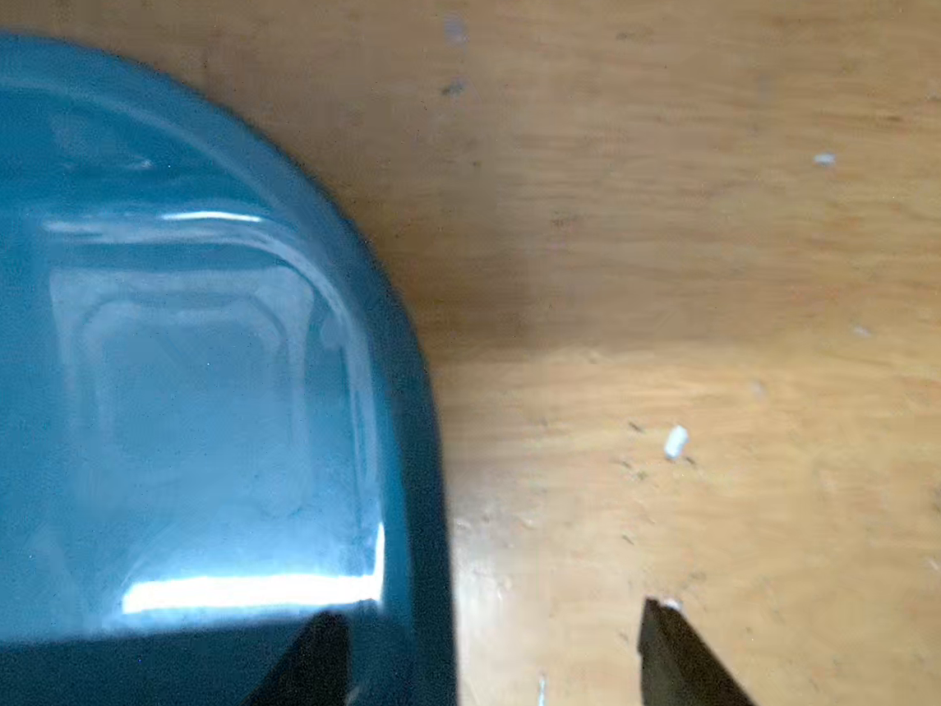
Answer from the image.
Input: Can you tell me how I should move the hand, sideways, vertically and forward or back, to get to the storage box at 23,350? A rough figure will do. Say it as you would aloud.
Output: left: ten centimetres, up: three centimetres, forward: five centimetres
